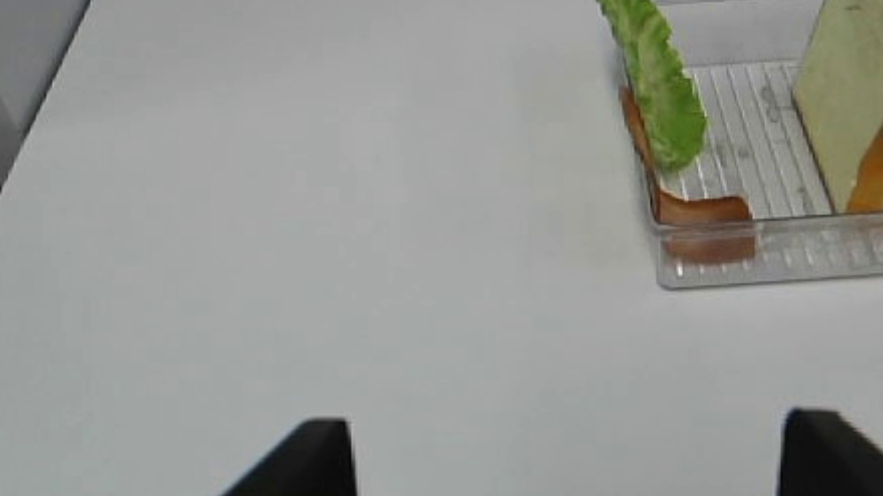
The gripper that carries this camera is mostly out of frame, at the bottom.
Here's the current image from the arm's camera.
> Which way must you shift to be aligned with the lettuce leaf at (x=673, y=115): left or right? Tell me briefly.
Right, I think.
